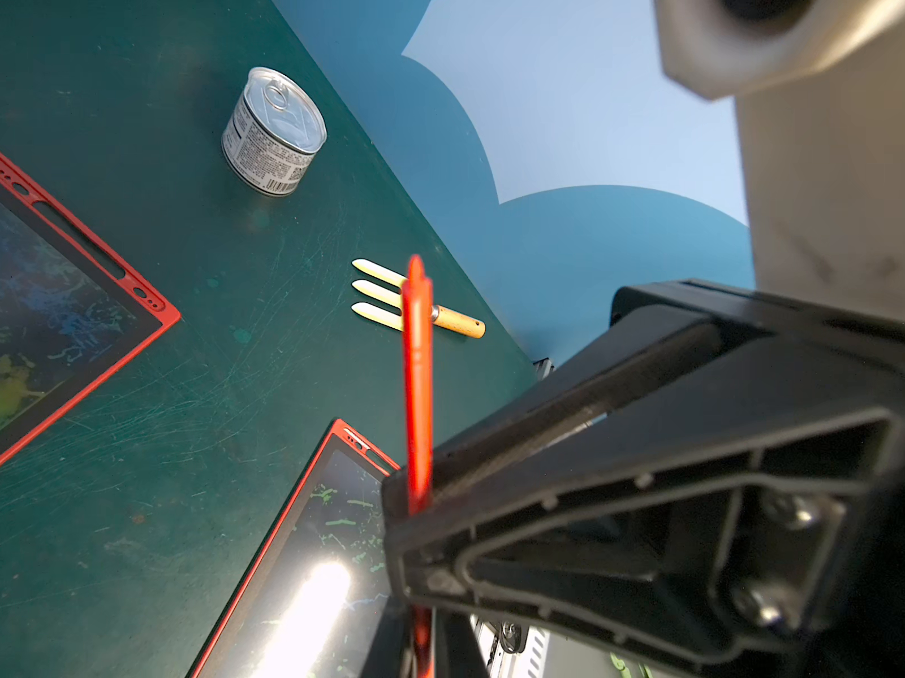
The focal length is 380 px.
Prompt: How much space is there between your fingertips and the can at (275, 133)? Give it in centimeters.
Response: 34.3

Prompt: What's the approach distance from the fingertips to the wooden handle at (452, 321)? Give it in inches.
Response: 15.2

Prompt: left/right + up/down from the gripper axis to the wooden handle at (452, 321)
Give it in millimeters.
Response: 35 to the right, 77 down

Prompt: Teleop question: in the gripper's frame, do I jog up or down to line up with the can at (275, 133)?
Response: up

